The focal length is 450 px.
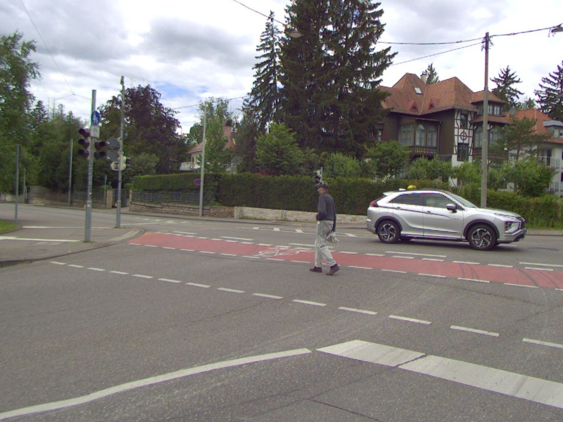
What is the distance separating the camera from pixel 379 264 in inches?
359

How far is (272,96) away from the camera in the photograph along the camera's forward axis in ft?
191

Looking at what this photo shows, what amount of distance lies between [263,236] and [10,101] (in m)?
14.0

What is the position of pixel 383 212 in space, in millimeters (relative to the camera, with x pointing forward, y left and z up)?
(14087, -3141, -37)

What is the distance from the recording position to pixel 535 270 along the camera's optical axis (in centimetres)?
871

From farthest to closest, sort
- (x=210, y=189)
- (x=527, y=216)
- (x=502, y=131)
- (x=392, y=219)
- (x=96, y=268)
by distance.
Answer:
(x=502, y=131) → (x=210, y=189) → (x=527, y=216) → (x=392, y=219) → (x=96, y=268)

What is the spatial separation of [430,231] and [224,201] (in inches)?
894

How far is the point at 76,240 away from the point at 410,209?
9578 mm

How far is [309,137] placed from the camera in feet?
133

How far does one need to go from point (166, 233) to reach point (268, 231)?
11.8ft

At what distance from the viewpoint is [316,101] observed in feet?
130

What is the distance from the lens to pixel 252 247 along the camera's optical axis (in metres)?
11.8

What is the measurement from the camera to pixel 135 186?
4280 cm

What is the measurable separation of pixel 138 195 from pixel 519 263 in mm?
38123

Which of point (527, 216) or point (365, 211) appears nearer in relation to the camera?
point (365, 211)

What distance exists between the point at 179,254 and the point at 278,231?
677 cm

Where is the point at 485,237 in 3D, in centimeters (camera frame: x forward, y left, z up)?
(1268, -565, -69)

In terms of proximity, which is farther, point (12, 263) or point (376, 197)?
point (376, 197)

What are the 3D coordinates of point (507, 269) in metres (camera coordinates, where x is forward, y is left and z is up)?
(8.75, -4.30, -1.06)

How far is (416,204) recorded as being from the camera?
44.5 feet

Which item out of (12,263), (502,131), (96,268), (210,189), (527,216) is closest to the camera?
(96,268)

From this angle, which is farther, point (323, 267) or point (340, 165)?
point (340, 165)

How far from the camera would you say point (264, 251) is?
1093cm
